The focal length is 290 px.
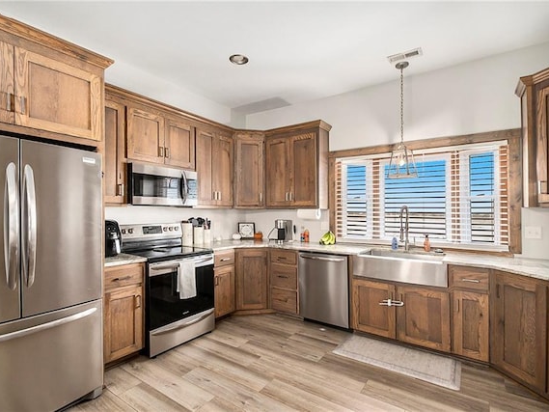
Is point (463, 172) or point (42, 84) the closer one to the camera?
point (42, 84)

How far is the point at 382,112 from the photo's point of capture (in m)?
3.52

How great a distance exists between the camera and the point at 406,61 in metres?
2.96

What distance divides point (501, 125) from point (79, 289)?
3.95m

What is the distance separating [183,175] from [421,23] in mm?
2729

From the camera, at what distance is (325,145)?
386 centimetres

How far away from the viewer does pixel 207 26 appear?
8.05 feet

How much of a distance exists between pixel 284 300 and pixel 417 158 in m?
2.34

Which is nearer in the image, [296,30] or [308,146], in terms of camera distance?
[296,30]

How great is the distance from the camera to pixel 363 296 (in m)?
3.06

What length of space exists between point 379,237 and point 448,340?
134 centimetres

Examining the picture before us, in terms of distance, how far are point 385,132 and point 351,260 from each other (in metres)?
1.62

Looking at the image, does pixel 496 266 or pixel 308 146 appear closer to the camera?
pixel 496 266

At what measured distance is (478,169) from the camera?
3034mm

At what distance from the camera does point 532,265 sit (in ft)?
7.74

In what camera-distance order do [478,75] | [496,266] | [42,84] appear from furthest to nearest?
[478,75] → [496,266] → [42,84]

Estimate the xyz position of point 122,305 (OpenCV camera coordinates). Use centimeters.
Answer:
(-130, 85, 252)

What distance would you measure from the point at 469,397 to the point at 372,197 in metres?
2.21

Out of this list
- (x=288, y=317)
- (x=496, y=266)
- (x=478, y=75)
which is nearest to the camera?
(x=496, y=266)

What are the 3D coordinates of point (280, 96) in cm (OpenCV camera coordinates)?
(8, -150, 396)

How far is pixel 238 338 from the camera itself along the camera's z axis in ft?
10.1

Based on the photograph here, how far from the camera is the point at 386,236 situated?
358 cm

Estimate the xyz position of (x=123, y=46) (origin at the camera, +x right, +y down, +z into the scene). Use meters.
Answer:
(-1.42, -1.51, 2.79)
